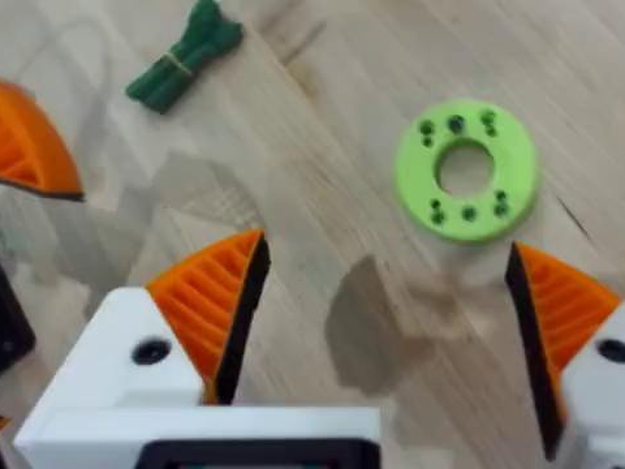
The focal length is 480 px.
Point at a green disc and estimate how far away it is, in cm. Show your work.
Location: (465, 170)
Edges: (396, 170), (538, 170)
Span in pixels = 538 - 396 = 142 px
Real span ≈ 8.9 cm
Distance from the camera = focal length · real span / span in pixels = 480 · 8.9 / 142 = 30.1 cm
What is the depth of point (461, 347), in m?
0.306
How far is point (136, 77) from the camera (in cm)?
39.6
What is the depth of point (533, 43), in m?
0.327
